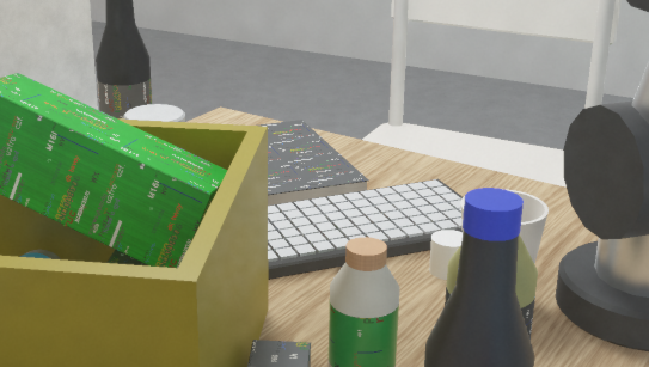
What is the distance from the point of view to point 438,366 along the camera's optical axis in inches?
21.36

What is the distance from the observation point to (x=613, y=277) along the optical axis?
2.749 ft

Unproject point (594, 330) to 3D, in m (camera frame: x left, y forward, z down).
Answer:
(-0.223, 0.829, 0.121)

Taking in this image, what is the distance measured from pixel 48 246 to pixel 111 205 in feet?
0.519

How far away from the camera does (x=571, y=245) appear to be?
989 mm

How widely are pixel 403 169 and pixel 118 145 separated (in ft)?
1.671

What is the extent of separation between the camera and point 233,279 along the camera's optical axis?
0.677 metres

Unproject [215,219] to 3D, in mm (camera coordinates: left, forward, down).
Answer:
(70, 631, 23)

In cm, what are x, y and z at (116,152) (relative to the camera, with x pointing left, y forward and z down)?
(15.0, 70.5, -2.2)

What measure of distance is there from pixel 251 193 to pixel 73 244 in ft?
0.654

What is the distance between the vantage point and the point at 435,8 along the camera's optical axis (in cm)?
188.6

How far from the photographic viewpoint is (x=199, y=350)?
0.574 meters

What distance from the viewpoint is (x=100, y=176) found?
0.711 m

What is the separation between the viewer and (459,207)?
1.027m

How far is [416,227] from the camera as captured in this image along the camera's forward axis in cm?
98.0
